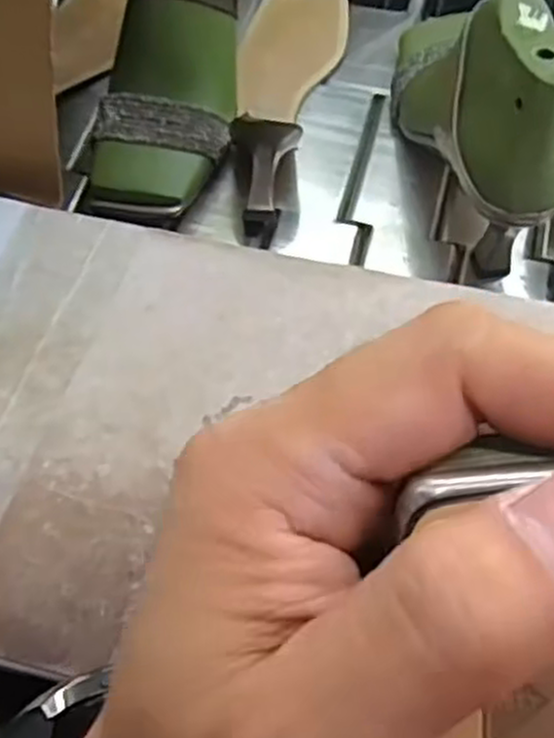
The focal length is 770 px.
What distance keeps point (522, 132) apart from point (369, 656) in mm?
370

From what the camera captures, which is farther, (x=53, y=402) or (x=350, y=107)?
(x=350, y=107)

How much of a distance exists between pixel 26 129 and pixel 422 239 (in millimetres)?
256

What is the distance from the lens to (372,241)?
51.9cm

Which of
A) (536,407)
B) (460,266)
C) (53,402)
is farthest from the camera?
(460,266)

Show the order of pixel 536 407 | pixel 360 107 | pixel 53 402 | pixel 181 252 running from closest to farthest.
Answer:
pixel 536 407, pixel 53 402, pixel 181 252, pixel 360 107

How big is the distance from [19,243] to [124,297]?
0.074m

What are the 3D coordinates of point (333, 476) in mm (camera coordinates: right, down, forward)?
(9, 17, 121)

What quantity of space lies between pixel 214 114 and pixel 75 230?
0.149 meters

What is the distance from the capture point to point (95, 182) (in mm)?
510

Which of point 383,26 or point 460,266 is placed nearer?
point 460,266

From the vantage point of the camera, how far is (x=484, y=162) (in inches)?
17.19

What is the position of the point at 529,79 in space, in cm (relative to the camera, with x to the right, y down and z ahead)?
(12.8, -14.7, 40.1)

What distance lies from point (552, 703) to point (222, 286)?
0.332 metres

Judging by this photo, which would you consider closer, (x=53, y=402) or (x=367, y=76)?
(x=53, y=402)

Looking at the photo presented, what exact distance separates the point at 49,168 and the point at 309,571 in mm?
408

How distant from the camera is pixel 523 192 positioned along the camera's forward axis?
42.2cm

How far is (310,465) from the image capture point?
0.394 ft

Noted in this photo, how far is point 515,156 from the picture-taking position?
1.370ft

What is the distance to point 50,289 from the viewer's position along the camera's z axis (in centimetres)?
43.1

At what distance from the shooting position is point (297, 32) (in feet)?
2.013

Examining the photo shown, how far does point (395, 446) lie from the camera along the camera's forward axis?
12.0 cm

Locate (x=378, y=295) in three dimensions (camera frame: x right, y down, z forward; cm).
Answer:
(5.6, -4.0, 42.9)
